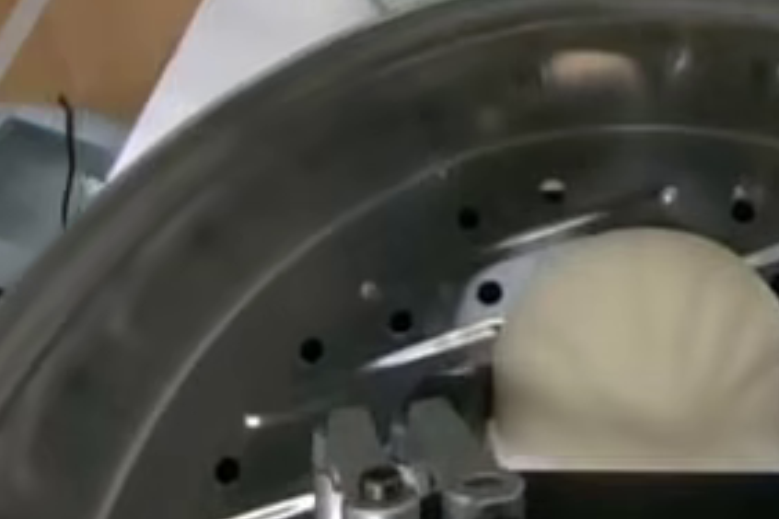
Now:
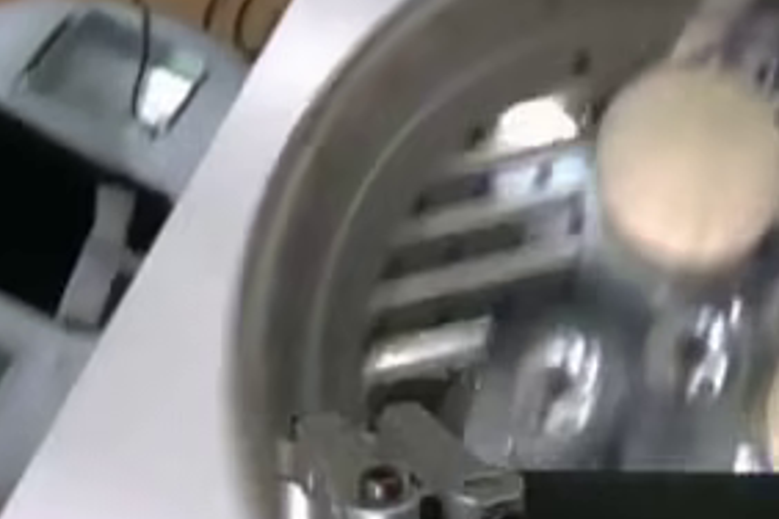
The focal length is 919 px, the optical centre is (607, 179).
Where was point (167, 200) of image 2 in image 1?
hidden
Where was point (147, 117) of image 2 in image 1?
hidden
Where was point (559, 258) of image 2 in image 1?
out of view
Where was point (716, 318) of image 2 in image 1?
out of view
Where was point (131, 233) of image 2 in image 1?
hidden
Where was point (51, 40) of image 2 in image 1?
out of view
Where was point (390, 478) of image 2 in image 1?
on the gripper
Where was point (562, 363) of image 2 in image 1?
out of view
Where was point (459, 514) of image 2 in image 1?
on the gripper
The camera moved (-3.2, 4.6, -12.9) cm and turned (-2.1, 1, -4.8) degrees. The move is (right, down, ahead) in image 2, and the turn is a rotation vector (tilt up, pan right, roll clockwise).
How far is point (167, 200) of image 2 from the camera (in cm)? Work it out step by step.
In image 1: hidden, so can't triangulate
Depth ≈ 101.8 cm
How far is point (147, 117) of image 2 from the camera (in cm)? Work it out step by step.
In image 1: hidden, so can't triangulate
Depth ≈ 110.7 cm
